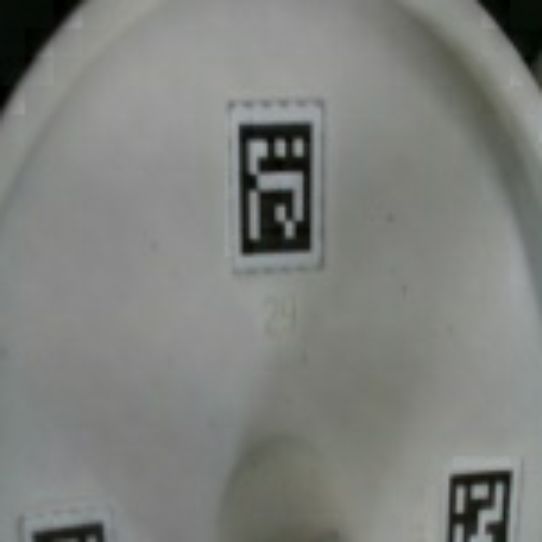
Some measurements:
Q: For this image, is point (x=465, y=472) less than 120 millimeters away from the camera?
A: no
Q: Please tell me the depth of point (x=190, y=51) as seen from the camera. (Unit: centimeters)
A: about 14.0 centimeters
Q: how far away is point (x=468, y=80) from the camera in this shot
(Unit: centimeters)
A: about 15.0 centimeters
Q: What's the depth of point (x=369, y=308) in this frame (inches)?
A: about 6.2 inches
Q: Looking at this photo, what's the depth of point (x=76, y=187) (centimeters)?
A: about 14.2 centimeters
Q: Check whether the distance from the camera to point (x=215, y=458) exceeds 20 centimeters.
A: no
